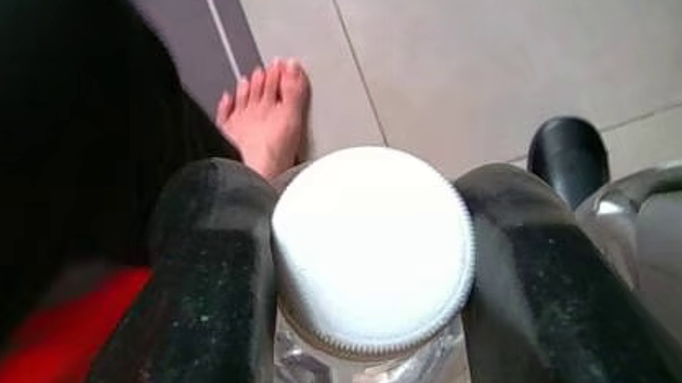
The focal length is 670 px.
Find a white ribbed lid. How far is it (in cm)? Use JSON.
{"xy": [372, 233], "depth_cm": 8.5}
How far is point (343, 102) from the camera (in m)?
0.689
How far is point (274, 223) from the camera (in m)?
0.085
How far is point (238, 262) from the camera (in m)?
0.069
